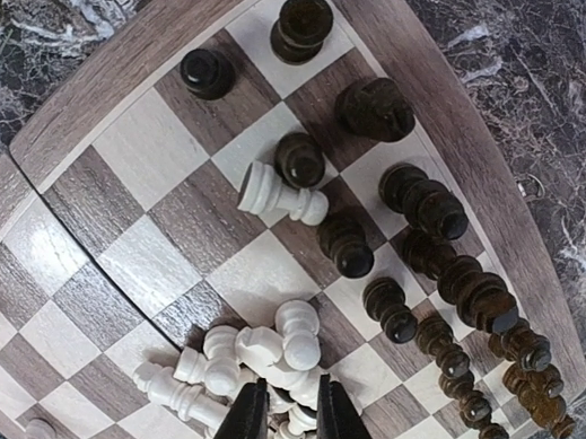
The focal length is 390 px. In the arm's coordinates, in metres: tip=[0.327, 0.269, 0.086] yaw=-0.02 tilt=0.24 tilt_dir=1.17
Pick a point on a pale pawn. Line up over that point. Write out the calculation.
Pale pawn: at (264, 194)
Where the gripper would land: (286, 349)
Gap right in the picture ~ -0.005 m
Gap up in the picture ~ 0.049 m
Picture right, in the arm's axes = (cos(yaw), sin(yaw)) = (cos(-0.02), sin(-0.02)) = (1.000, -0.020)
Picture up, in the arm's axes = (-sin(yaw), cos(yaw)) = (0.020, 1.000)
Move = gap right * picture right + gap up * picture up = -0.005 * (1.000, -0.020) + 0.049 * (0.020, 1.000) = (-0.004, 0.049) m
Target = tip + move = (0.327, 0.269) + (-0.004, 0.049) = (0.323, 0.318) m
Length of the move = sqrt((-0.004)**2 + 0.049**2) = 0.049 m
Lined up before the move (within 0.02 m)? 0.049 >= 0.02, so no
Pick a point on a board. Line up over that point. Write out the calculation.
Board: at (124, 246)
Where the gripper would land: (286, 349)
Gap right in the picture ~ -0.056 m
Gap up in the picture ~ 0.028 m
Picture right, in the arm's axes = (cos(yaw), sin(yaw)) = (cos(-0.02), sin(-0.02)) = (1.000, -0.020)
Picture up, in the arm's axes = (-sin(yaw), cos(yaw)) = (0.020, 1.000)
Move = gap right * picture right + gap up * picture up = -0.056 * (1.000, -0.020) + 0.028 * (0.020, 1.000) = (-0.055, 0.029) m
Target = tip + move = (0.327, 0.269) + (-0.055, 0.029) = (0.272, 0.298) m
Length of the move = sqrt((-0.055)**2 + 0.029**2) = 0.062 m
Lined up before the move (within 0.02 m)? 0.062 >= 0.02, so no
